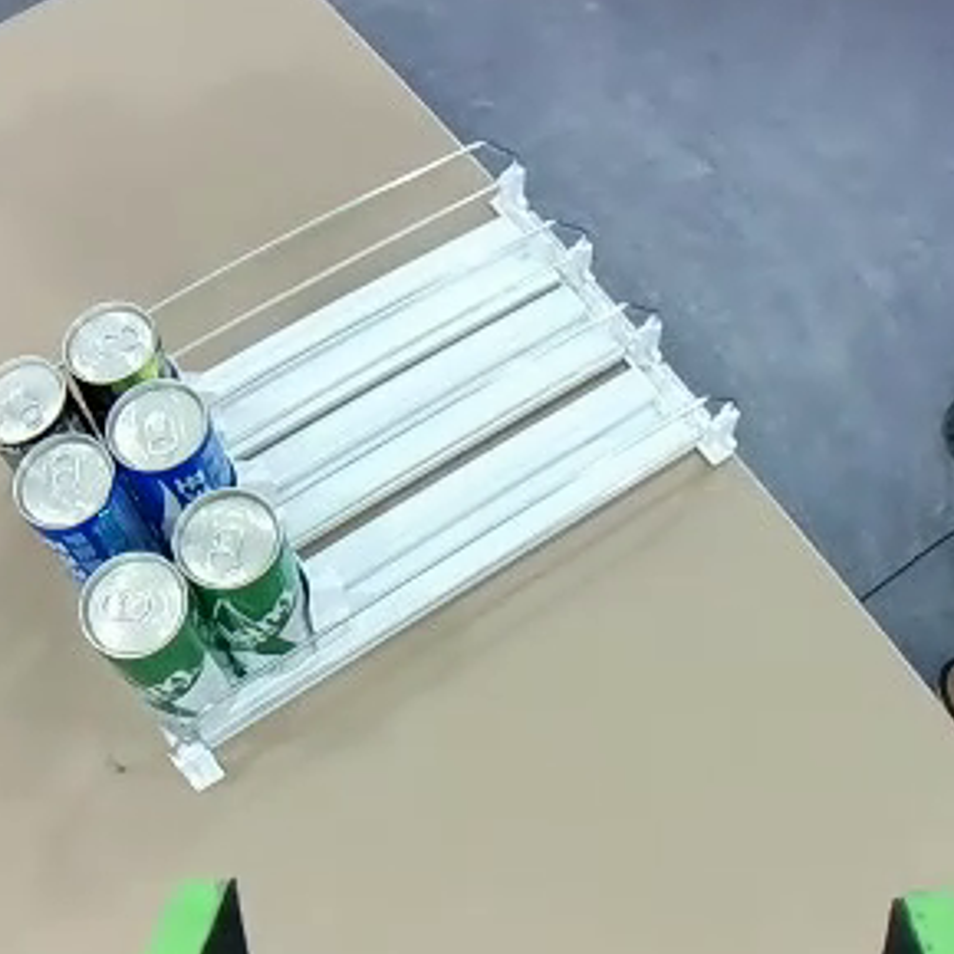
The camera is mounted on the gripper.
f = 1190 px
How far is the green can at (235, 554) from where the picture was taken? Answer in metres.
Approximately 0.534 metres.
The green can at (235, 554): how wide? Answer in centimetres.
4.9 centimetres, roughly.
